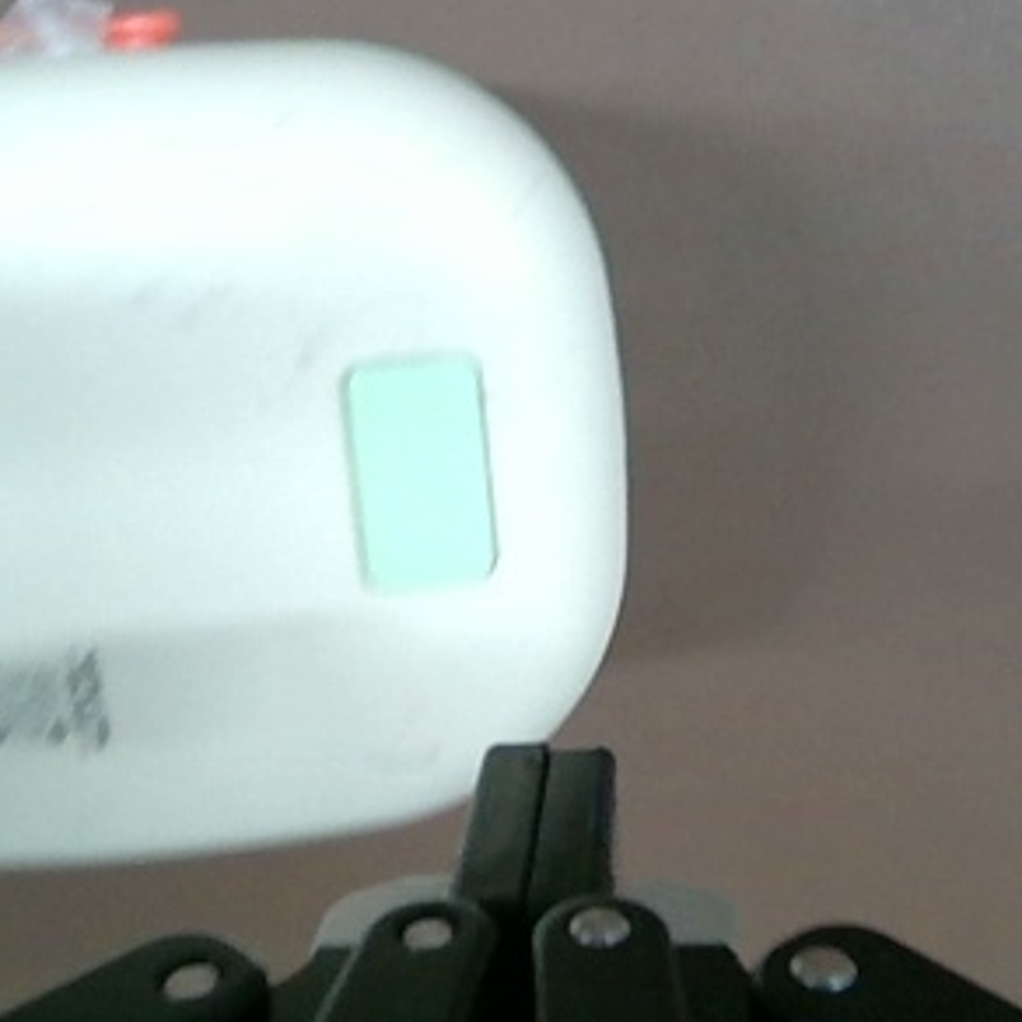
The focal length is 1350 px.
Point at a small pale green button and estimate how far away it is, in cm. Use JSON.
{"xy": [407, 407], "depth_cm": 25.0}
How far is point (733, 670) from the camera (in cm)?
45.9
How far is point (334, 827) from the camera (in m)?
0.272
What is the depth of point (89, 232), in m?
0.241
